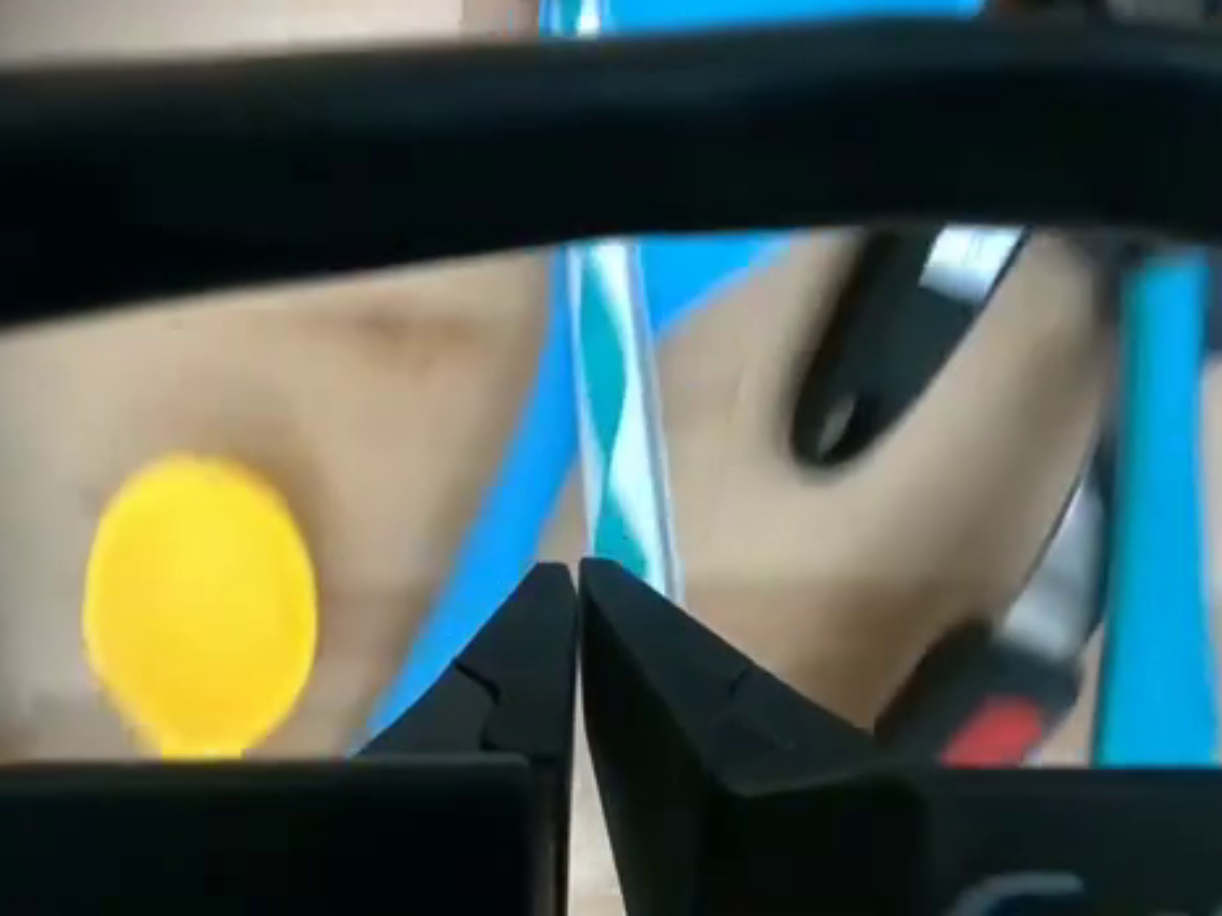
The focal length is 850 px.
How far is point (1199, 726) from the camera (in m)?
0.150
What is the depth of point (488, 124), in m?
0.055
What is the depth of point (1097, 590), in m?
0.146
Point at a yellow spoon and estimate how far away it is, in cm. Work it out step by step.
Pixel: (197, 603)
Edges: (85, 607), (317, 607)
Span in the image = 317 - 85 = 232 px
Physical span ≈ 4.4 cm
Depth = focal length * physical span / span in the image = 850 * 4.4 / 232 = 16.1 cm
